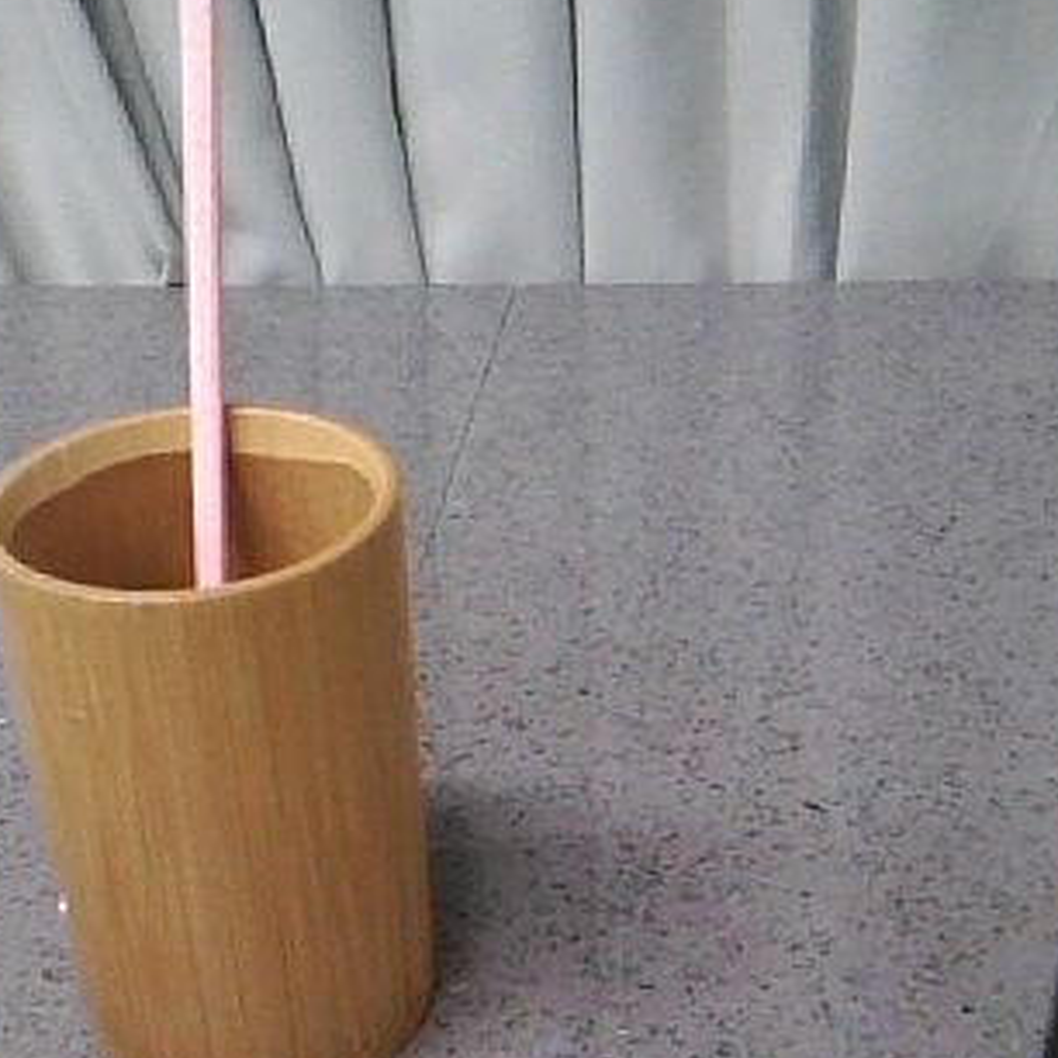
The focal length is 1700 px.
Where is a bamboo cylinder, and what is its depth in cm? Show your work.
Pixel: (219, 734)
Edge pixels: (33, 776), (416, 748)
Span in the image = √((416 − 33)² + (776 − 748)²) = 384 px
Physical span ≈ 7.5 cm
Depth = focal length × physical span / span in the image = 1700 × 7.5 / 384 = 33.2 cm
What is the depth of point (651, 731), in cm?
46.8
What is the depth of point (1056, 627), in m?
0.498
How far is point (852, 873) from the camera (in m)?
0.415
